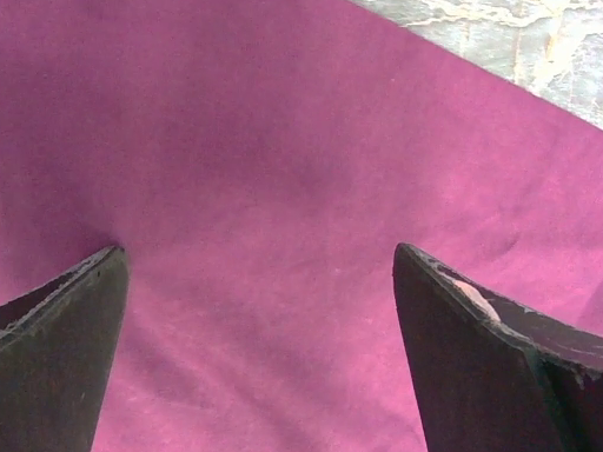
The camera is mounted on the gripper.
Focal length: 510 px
Quick one: lateral offset from the jaws to the cloth at (59,85) in centimeters? Return JSON. Use signs: + is right.
Answer:
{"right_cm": -5.3}
Along the gripper's pointing direction, would the cloth at (59,85) lie beyond a 1 cm advance? Return JSON.
Answer:
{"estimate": true}
